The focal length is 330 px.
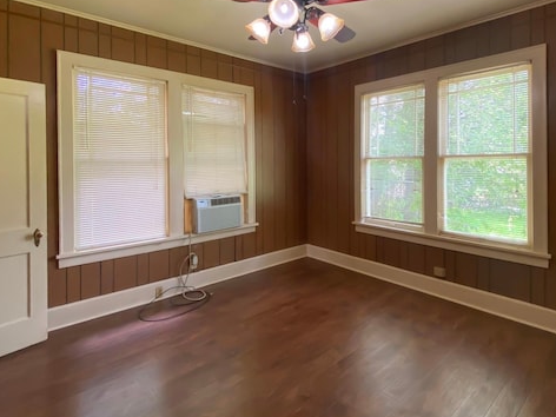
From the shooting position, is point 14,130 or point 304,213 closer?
point 14,130

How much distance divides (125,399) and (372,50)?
3.90 metres

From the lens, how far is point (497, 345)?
2412 mm

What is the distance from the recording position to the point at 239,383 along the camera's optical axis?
7.18 feet

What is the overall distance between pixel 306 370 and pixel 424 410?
76 centimetres

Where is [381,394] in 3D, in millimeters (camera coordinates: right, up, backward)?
(632, -1113, -2002)

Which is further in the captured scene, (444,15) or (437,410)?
(444,15)

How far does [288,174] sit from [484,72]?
2.65 meters

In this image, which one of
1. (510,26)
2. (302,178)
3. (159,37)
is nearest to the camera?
(510,26)

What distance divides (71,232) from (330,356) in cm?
240

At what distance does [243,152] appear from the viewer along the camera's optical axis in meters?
4.13

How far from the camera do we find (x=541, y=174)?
2.51 meters

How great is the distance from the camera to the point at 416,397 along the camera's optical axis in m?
1.95

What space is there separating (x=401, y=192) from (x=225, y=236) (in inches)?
83.7

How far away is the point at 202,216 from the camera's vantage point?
3715mm

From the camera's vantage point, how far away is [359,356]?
2.40m

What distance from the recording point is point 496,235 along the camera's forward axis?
286cm

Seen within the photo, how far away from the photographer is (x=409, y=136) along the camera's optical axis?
346 cm

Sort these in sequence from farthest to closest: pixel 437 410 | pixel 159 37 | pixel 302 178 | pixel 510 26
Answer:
1. pixel 302 178
2. pixel 159 37
3. pixel 510 26
4. pixel 437 410

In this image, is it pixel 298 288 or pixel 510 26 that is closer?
pixel 510 26

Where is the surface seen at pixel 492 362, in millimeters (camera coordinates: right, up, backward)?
(1506, -1068, -2223)

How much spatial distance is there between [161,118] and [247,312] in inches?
83.8

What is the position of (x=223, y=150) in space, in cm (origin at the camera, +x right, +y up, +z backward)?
(-63, 70, -395)
